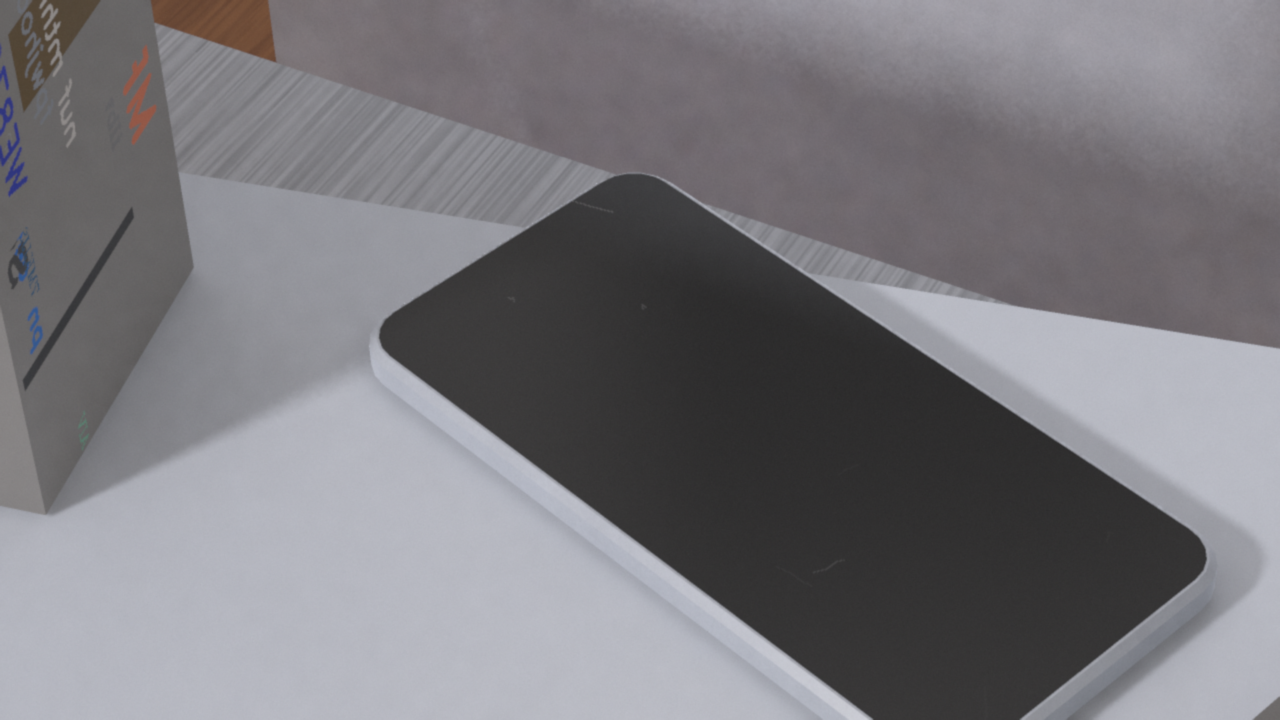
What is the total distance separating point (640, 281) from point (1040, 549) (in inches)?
4.06

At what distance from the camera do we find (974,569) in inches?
23.30

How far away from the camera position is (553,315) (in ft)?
2.113

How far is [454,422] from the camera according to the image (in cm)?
62.6

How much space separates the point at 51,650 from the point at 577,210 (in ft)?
0.468

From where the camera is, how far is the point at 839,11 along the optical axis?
1.067 meters

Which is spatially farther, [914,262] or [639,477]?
[914,262]

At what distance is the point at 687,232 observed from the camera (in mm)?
661

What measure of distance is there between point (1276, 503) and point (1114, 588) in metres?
0.044

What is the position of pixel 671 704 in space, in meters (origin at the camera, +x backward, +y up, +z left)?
(-0.582, -0.060, -0.006)

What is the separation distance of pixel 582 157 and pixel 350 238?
499mm

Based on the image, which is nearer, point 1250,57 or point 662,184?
point 662,184

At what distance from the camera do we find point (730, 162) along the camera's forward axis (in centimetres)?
113.5

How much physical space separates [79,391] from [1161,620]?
20.5 cm

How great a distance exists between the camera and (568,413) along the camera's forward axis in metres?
0.624

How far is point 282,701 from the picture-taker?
0.585 m

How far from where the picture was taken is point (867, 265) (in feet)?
2.191

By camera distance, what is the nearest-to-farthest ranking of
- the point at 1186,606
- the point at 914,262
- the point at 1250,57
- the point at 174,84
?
1. the point at 1186,606
2. the point at 174,84
3. the point at 1250,57
4. the point at 914,262

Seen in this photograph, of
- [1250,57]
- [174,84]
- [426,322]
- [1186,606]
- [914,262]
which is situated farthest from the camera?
[914,262]

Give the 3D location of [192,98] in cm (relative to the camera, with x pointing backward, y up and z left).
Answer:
(-71.3, 5.6, 9.6)

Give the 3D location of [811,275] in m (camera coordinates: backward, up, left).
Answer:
(-0.662, 0.017, -0.034)

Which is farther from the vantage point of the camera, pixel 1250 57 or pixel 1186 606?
pixel 1250 57

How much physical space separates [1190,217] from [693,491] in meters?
0.475
